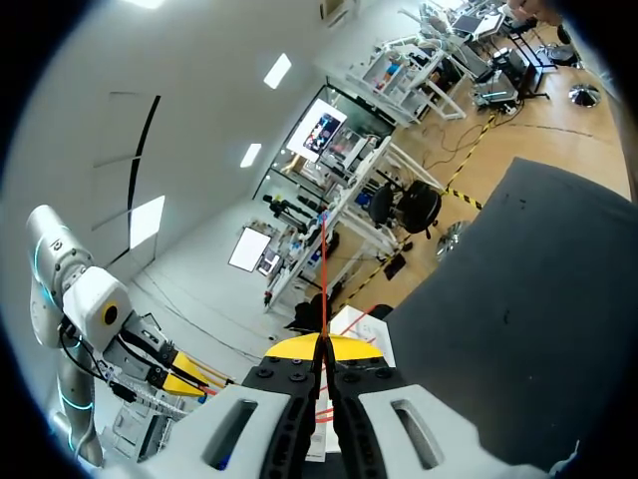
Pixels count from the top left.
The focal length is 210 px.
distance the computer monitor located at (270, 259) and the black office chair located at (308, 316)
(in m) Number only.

1.063

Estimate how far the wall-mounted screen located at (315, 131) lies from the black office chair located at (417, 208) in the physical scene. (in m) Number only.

1.277

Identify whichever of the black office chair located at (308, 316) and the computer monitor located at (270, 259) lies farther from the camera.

computer monitor

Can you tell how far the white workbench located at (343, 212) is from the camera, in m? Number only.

1.854

